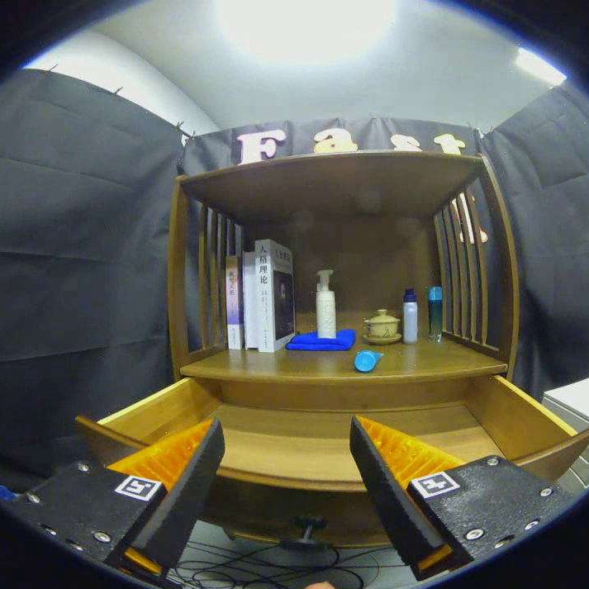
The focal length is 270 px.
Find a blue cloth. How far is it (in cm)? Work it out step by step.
Position in the image: (306, 341)
Edge pixels: (290, 341), (355, 339)
Size in pixels = √((355 − 290)² + (341 − 339)²) = 65 px
Actual size ≈ 14.5 cm
Distance = focal length × actual size / size in pixels = 270 × 14.5 / 65 = 60.2 cm
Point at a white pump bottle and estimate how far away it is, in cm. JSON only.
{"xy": [325, 296], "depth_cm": 62.6}
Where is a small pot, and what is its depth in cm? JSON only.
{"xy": [380, 325], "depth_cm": 57.6}
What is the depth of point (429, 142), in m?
1.112
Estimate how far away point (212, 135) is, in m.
1.365
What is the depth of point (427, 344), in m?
0.544
